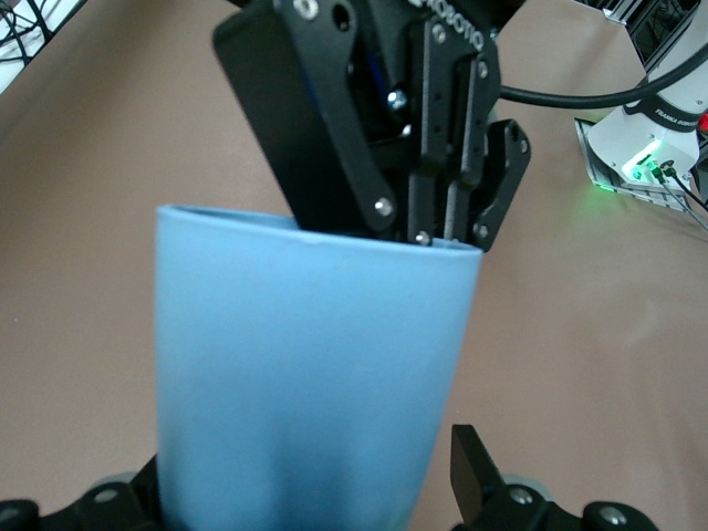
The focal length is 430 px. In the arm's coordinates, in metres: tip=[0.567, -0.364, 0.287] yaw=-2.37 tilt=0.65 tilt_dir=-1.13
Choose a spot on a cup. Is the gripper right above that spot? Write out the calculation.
Cup: pixel (310, 375)
Where the gripper would land: (330, 432)
Gap right in the picture ≈ -0.019 m
Gap up in the picture ≈ -0.001 m
Picture right, in the arm's axes = (cos(yaw), sin(yaw)) = (cos(-2.37), sin(-2.37)) = (-0.717, -0.697)
Picture up, in the arm's axes = (-sin(yaw), cos(yaw)) = (0.697, -0.717)
Move = gap right × picture right + gap up × picture up = -0.019 × (-0.717, -0.697) + (-0.001) × (0.697, -0.717) = (0.013, 0.014) m
Target = tip + move = (0.567, -0.364) + (0.013, 0.014) = (0.580, -0.350) m
Distance to move = √(0.013² + 0.014²) = 0.019 m
Lined up (within 0.02 m)? 0.019 < 0.02, so yes
